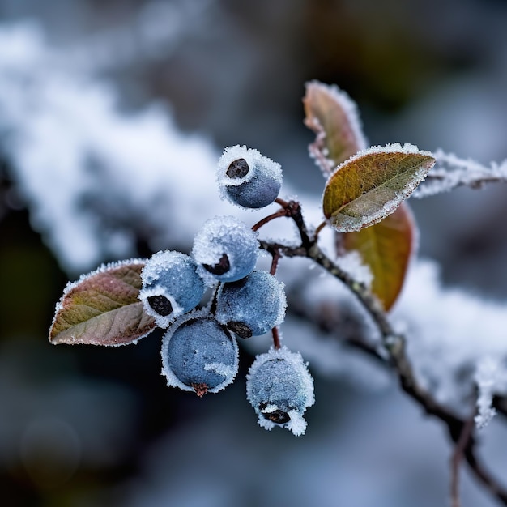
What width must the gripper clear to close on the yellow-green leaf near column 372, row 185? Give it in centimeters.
1.0 centimeters
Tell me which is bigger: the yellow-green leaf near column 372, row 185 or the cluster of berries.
the cluster of berries
